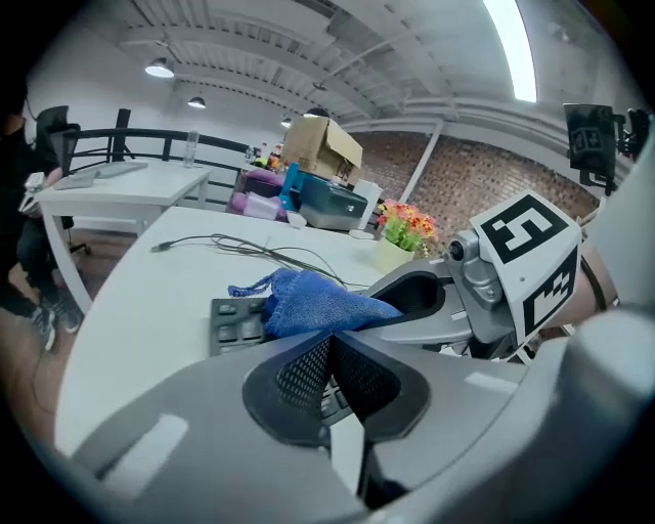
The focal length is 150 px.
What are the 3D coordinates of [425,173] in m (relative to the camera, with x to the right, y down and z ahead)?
(1.457, -1.304, 1.959)

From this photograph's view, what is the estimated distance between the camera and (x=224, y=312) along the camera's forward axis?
0.115m

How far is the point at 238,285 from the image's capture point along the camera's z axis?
181 millimetres

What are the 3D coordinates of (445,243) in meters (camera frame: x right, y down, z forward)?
(1.536, -0.210, 1.761)

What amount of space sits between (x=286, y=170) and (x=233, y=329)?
31.26 inches

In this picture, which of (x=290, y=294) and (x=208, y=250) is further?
(x=208, y=250)

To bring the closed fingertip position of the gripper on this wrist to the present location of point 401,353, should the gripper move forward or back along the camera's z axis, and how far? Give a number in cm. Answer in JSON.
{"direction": "back", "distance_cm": 4.2}

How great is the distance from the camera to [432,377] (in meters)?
0.044

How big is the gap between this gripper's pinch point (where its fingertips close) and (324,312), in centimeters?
1.7

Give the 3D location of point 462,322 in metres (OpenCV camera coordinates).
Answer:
(0.094, 0.045, 0.085)

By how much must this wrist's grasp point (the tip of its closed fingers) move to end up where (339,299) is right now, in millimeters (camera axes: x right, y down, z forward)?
(0, -22, 9)

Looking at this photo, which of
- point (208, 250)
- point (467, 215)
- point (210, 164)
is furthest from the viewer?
point (467, 215)

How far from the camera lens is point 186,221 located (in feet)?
0.776

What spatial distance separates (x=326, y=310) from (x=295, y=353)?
4.6cm

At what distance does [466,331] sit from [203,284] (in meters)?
0.259

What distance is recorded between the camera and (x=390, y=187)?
2.496 meters

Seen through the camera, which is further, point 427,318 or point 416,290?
point 416,290

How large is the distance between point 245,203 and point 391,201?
0.369 metres

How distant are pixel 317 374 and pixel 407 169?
2943mm

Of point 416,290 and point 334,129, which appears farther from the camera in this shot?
point 334,129

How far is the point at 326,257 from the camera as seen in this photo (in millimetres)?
347

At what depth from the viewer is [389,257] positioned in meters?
0.385

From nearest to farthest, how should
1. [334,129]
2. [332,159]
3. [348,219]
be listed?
[348,219] → [334,129] → [332,159]

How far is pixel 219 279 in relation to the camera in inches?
6.80

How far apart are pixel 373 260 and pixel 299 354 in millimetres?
380

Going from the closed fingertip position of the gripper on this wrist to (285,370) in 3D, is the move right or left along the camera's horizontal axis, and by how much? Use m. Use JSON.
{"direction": "left", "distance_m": 0.027}

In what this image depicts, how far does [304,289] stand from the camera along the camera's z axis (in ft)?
0.382
